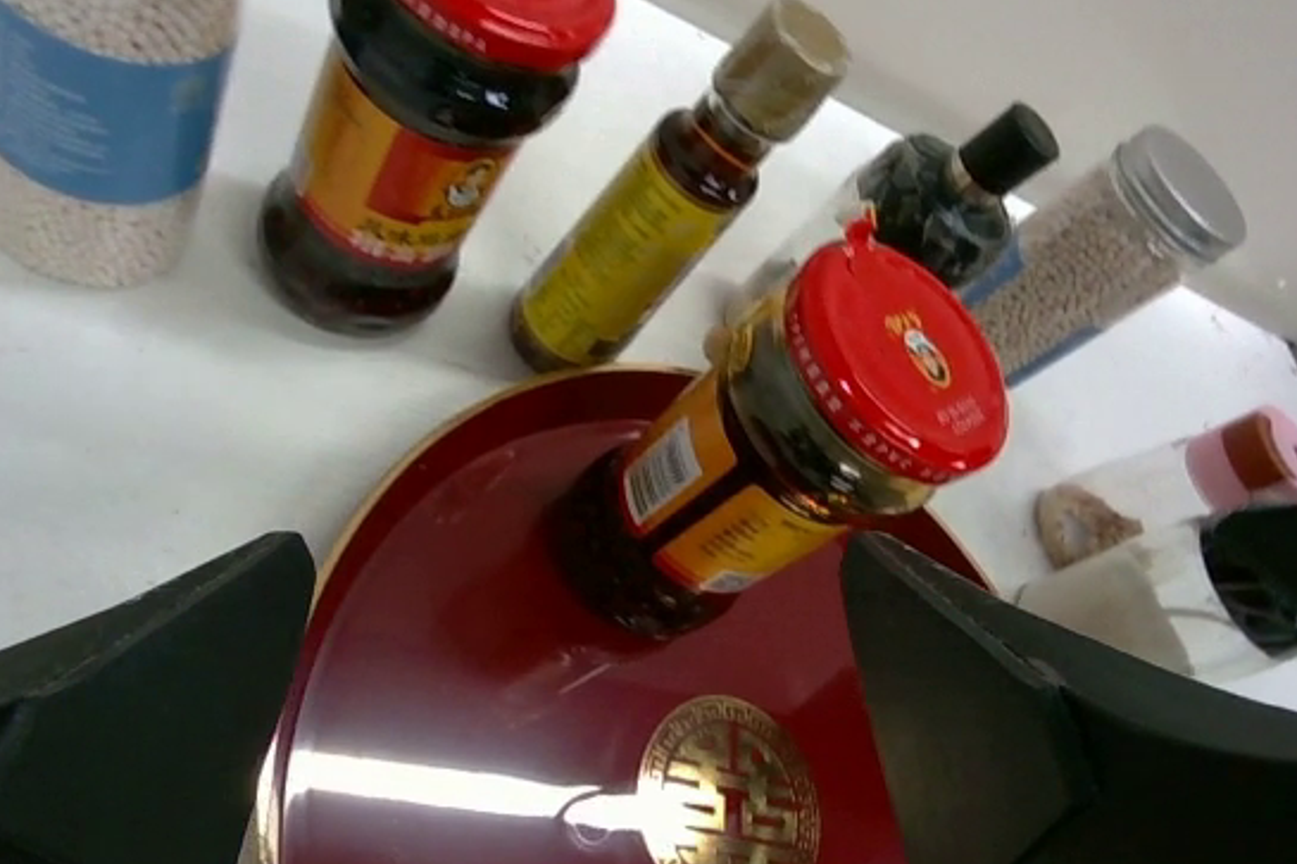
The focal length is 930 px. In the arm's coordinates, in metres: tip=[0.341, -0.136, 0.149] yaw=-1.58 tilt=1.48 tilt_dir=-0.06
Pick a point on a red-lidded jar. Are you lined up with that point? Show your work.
Red-lidded jar: pixel (774, 448)
Spot straight below the gripper: (337, 750)
Offset right in the picture ≈ 0.067 m
Offset up in the picture ≈ 0.055 m
Picture right, in the arm's axes = (cos(yaw), sin(yaw)) = (cos(-1.58), sin(-1.58)) = (-0.009, -1.000)
Picture up, in the arm's axes = (-sin(yaw), cos(yaw)) = (1.000, -0.009)
Move = offset right × picture right + offset up × picture up = 0.067 × (-0.009, -1.000) + 0.055 × (1.000, -0.009) = (0.054, -0.067) m
New position = tip + move = (0.341, -0.136) + (0.054, -0.067) = (0.395, -0.203) m
Length of the move = √(0.054² + (-0.067)²) = 0.086 m
Lined up (within 0.02 m)? 0.086 ≥ 0.02, so no
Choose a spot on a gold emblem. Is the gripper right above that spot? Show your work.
Gold emblem: pixel (729, 808)
Spot straight below the gripper: (337, 750)
Offset right in the picture ≈ 0.127 m
Offset up in the picture ≈ -0.001 m
Picture right, in the arm's axes = (cos(yaw), sin(yaw)) = (cos(-1.58), sin(-1.58)) = (-0.009, -1.000)
Picture up, in the arm's axes = (-sin(yaw), cos(yaw)) = (1.000, -0.009)
Move = offset right × picture right + offset up × picture up = 0.127 × (-0.009, -1.000) + (-0.001) × (1.000, -0.009) = (-0.002, -0.127) m
New position = tip + move = (0.341, -0.136) + (-0.002, -0.127) = (0.339, -0.263) m
Length of the move = √((-0.002)² + (-0.127)²) = 0.127 m
Lined up (within 0.02 m)? 0.127 ≥ 0.02, so no
